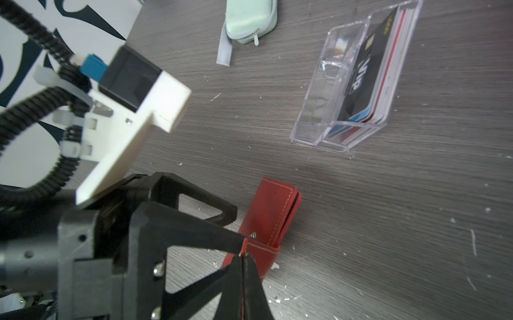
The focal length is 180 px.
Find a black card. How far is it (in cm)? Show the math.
Location: (358, 90)
Edges: (352, 120), (380, 23)
Size in the image = sqrt((380 - 352)^2 + (120 - 23)^2) = 101 px
Physical size: about 8.7 cm
Distance from the camera = focal length * physical size / size in the image = 180 * 8.7 / 101 = 15.5 cm
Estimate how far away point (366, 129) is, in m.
0.13
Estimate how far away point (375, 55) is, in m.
0.14
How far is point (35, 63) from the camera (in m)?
0.45
